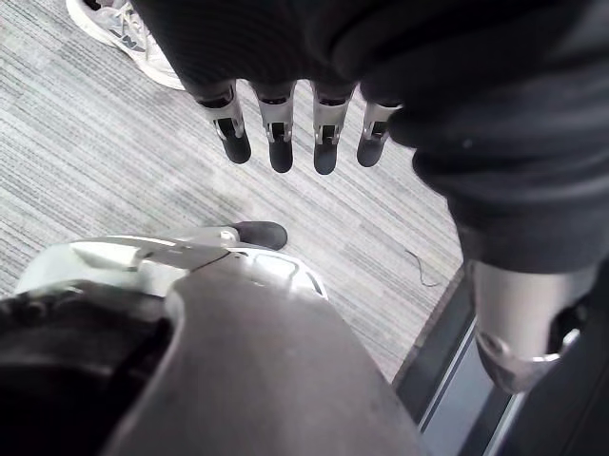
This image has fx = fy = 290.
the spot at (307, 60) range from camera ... 8.1cm
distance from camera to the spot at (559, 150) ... 5.0cm
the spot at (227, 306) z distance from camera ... 10.4cm
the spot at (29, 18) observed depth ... 49.6cm
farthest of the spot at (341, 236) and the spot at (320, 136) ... the spot at (341, 236)
